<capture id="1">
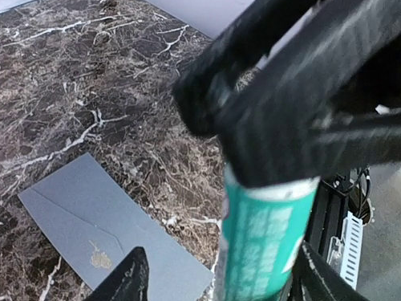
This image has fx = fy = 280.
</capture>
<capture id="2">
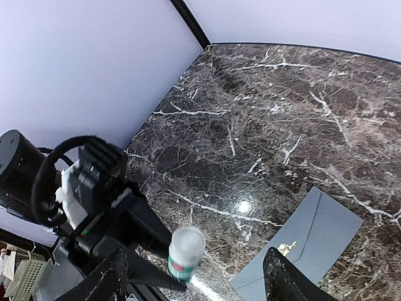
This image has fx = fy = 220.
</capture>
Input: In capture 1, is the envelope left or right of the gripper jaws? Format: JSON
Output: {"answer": "left"}
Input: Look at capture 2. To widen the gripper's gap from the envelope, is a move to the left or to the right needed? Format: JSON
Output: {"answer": "left"}
